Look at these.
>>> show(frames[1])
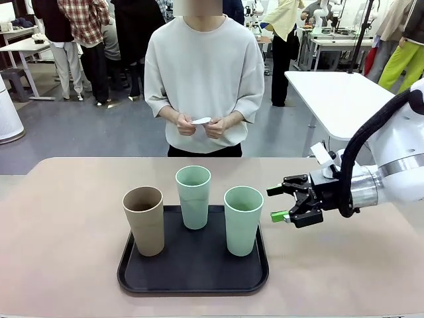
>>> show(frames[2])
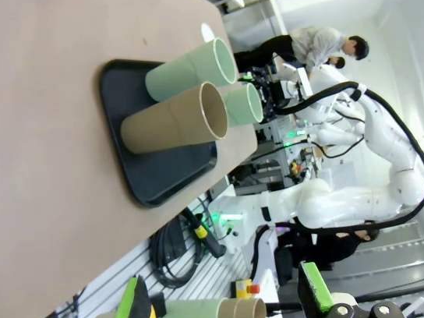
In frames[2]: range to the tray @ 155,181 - 0.50 m
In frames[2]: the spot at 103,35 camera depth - 0.44 m
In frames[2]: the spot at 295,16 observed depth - 3.92 m
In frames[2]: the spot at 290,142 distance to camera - 2.49 m
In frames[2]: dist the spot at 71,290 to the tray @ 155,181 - 0.25 m
